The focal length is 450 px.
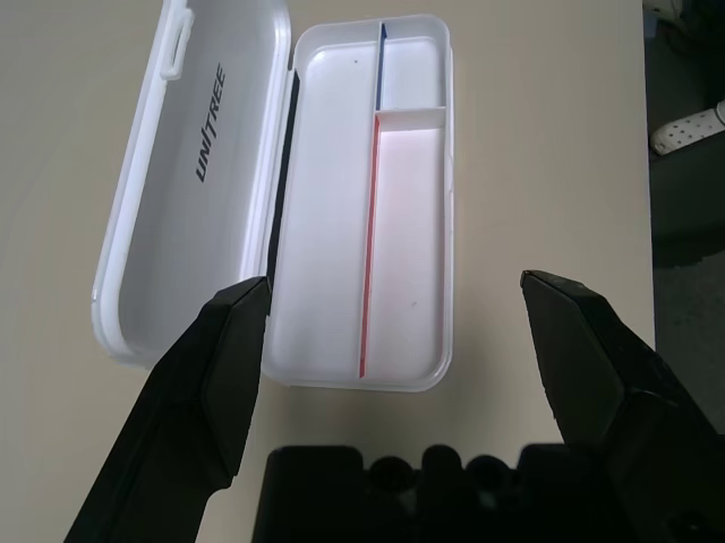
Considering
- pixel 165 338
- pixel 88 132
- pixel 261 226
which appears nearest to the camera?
pixel 165 338

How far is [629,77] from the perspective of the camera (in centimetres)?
23.2

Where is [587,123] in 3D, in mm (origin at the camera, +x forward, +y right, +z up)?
(227, 115, 77)

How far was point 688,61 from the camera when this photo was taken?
3.706ft

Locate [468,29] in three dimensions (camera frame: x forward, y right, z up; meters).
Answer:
(0.258, 0.062, 0.143)

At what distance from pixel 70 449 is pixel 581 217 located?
26.6cm

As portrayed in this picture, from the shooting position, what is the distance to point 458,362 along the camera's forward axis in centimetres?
19.9

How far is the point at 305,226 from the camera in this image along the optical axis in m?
0.226

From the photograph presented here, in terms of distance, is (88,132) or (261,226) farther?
(88,132)

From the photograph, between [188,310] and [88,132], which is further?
[88,132]

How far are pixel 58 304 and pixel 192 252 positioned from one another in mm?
118

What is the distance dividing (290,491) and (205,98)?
162 mm

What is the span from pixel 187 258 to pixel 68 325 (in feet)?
0.369

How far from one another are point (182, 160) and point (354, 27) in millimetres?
156

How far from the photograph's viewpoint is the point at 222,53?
0.624 feet

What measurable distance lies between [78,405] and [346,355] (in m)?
0.135

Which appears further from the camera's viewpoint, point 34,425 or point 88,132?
point 88,132

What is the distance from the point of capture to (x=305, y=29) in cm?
27.8

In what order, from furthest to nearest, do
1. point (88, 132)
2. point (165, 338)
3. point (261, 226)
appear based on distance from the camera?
point (88, 132) → point (261, 226) → point (165, 338)

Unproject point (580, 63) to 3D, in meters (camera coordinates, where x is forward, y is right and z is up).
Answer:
(0.239, 0.118, 0.114)

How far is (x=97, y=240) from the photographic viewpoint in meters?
0.246

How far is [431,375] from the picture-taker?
0.194 m

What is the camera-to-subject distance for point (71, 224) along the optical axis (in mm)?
252
